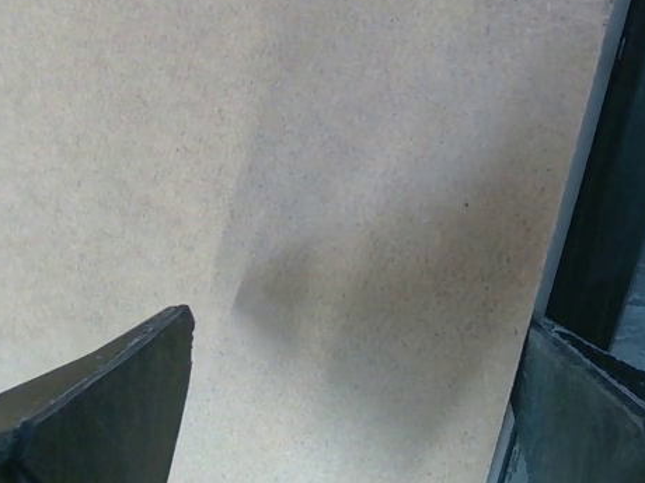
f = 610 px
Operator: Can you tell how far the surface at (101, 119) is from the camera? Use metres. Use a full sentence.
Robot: Looking through the camera, the surface at (101, 119) is about 0.190 metres away.
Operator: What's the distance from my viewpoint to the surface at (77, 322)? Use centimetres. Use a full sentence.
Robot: The camera sees the surface at (77, 322) at a depth of 21.7 centimetres.
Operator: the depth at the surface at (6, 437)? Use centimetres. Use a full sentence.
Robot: The depth of the surface at (6, 437) is 7.3 centimetres.
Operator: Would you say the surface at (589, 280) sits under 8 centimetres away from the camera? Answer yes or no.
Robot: no
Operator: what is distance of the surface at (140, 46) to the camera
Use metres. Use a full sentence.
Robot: The surface at (140, 46) sits 0.177 metres from the camera.
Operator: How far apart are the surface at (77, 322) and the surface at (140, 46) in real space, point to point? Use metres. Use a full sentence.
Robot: Measured point to point, the surface at (77, 322) and the surface at (140, 46) are 0.100 metres apart.
